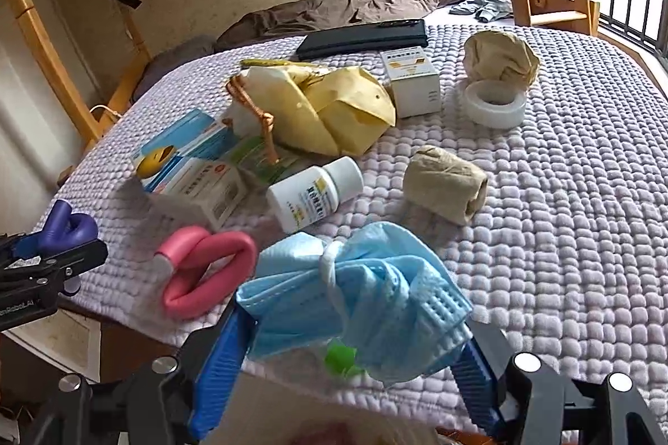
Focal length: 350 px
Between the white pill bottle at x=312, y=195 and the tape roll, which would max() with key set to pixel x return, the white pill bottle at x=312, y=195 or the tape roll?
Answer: the tape roll
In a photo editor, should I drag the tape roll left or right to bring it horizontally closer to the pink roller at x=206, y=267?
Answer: left
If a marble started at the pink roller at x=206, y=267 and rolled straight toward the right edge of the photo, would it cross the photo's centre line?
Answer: yes
